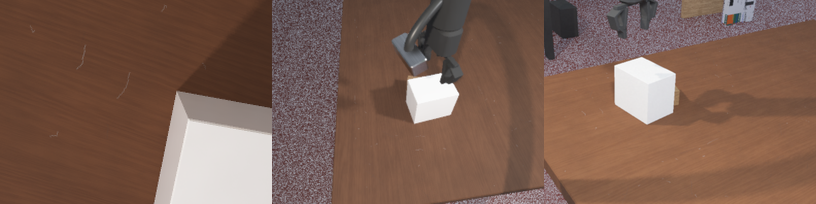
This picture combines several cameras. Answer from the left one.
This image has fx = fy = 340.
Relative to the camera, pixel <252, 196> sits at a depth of 0.165m.
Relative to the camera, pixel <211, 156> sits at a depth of 0.163m.
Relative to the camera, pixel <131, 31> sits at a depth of 0.244m.
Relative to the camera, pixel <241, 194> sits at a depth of 0.165m.
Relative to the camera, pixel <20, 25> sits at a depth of 0.248m.
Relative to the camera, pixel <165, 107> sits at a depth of 0.252m.
